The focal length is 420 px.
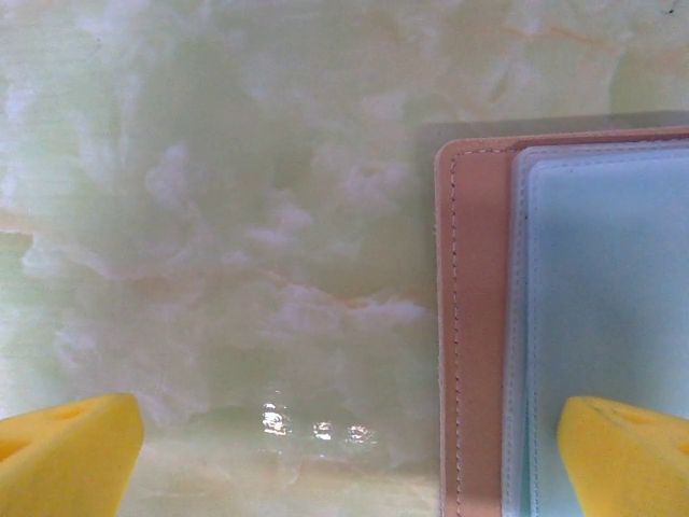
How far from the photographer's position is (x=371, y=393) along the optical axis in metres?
0.106

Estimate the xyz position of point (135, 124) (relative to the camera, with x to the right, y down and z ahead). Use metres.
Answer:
(-0.052, -0.033, 0.105)

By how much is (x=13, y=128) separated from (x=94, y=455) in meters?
0.085

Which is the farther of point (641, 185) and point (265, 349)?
point (265, 349)

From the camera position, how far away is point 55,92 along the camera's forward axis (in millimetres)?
106

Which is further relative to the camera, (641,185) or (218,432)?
(218,432)

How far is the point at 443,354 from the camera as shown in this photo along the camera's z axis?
103 mm

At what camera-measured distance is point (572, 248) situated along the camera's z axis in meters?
0.088

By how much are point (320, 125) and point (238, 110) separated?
20 mm

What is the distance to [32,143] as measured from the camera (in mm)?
108

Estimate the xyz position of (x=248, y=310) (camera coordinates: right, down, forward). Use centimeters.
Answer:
(-2.4, 1.3, 10.7)

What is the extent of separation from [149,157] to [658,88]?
12.0cm

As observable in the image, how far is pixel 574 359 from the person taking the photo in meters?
0.092

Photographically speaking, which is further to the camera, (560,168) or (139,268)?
(139,268)

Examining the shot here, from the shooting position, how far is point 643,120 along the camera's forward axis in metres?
0.094

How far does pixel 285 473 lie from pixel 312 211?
0.068 metres

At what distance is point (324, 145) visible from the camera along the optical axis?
10.1 cm

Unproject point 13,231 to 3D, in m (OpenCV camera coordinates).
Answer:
(-0.087, -0.007, 0.110)

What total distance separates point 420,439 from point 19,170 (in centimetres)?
12.4

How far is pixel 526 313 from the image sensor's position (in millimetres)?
93

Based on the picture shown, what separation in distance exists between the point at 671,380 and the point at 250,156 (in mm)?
108
